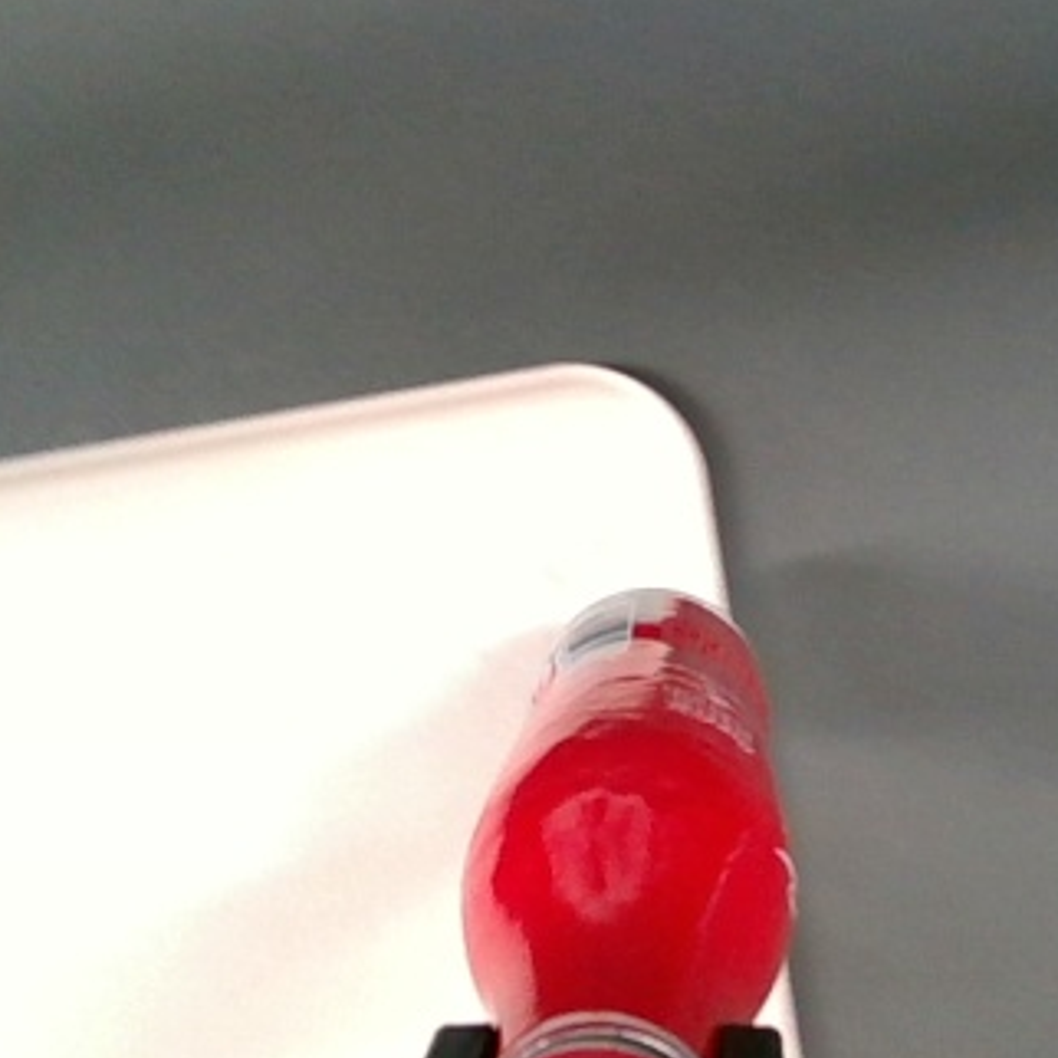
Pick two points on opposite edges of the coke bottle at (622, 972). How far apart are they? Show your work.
Physical size ≈ 3.9 cm
Endpoints: (473, 971), (772, 974)
Size in the image = √((772 - 473)² + (974 - 971)²) = 299 px
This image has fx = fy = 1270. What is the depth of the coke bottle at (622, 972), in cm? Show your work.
Distance from the camera = focal length × physical size / size in the image = 1270 × 3.9 / 299 = 16.6 cm
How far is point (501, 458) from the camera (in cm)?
35.6
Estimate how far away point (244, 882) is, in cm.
38.7
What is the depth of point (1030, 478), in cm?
35.3
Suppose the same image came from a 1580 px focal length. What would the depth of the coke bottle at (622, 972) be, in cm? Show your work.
Distance from the camera = focal length × physical size / size in the image = 1580 × 3.9 / 299 = 20.6 cm
